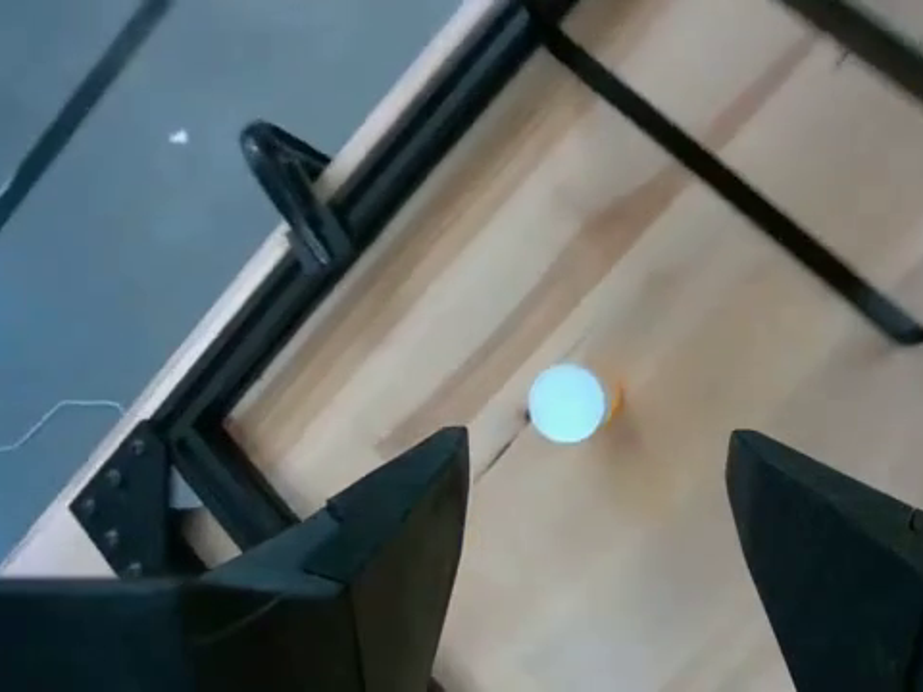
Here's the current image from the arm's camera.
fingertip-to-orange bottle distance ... 97 millimeters
